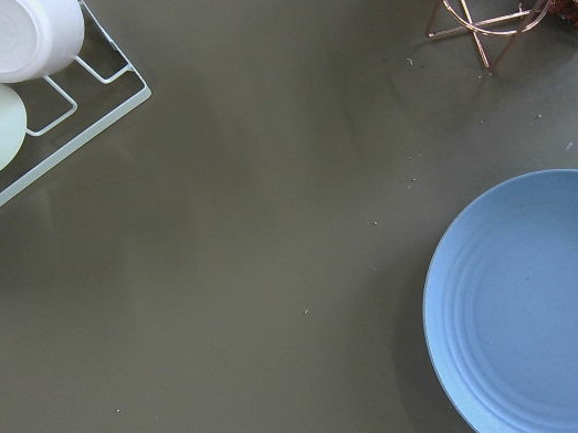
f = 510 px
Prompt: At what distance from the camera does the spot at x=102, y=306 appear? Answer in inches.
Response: It's roughly 16.2 inches from the lens.

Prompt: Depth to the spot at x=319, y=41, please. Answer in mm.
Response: Somewhere near 455 millimeters.

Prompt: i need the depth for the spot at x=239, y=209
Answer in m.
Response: About 0.424 meters.

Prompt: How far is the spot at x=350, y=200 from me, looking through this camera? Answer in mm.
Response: I'd say 423 millimeters.

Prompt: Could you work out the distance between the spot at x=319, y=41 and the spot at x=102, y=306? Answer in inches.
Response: Estimated: 11.4 inches.

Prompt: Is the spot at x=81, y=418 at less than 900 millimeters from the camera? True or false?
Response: True.

